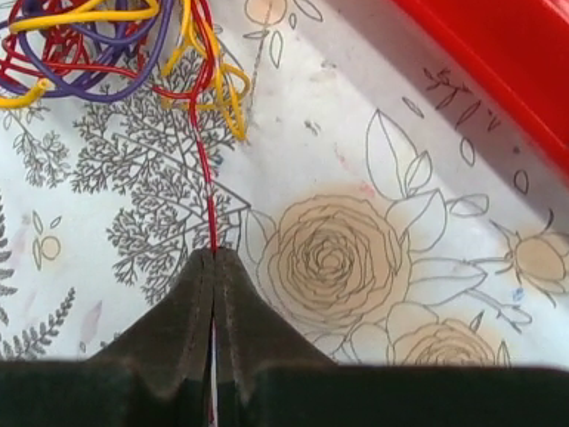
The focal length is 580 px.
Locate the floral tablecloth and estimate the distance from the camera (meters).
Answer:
(368, 154), 0.166 meters

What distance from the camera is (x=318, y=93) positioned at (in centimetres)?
16.9

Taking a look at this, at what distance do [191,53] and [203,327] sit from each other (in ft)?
0.349

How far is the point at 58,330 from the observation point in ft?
0.597

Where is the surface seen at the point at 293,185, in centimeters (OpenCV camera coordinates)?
(0.2, -0.8, 17.0)

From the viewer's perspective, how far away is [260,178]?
17.1cm

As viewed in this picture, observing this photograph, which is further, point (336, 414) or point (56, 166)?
point (56, 166)

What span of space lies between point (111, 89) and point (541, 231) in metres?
0.131

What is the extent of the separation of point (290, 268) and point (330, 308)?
0.016 meters

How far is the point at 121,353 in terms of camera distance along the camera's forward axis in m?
0.081

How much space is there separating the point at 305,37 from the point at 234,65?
2.3 centimetres

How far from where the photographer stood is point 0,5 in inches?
7.34

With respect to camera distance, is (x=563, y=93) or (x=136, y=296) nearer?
(x=563, y=93)

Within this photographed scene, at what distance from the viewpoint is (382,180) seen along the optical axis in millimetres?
166

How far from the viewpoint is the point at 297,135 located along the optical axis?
6.68 inches

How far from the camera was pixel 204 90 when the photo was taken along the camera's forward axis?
0.568ft

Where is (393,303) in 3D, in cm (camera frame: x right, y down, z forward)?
(3.0, 2.5, 16.5)

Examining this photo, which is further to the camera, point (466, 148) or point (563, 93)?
point (466, 148)

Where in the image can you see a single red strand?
(209,183)
